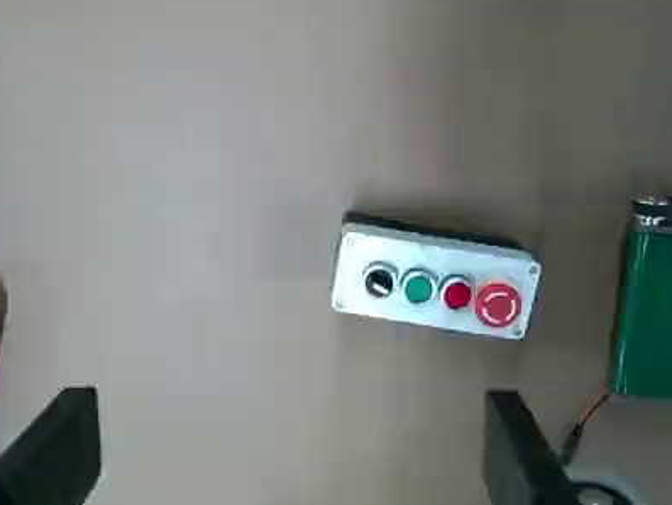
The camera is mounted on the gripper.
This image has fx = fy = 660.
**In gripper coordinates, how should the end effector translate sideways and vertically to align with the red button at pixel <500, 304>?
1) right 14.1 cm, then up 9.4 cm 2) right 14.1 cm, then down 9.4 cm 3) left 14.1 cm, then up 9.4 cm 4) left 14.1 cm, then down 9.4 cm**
2

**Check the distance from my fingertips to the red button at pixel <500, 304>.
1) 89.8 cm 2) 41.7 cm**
2

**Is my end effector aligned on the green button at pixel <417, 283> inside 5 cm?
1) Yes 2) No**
2

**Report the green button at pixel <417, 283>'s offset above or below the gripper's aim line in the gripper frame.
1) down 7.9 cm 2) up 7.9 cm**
1

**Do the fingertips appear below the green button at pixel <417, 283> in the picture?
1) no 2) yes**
2

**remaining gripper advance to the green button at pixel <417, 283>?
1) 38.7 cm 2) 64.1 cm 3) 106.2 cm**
1

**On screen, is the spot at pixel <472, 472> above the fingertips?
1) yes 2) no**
2

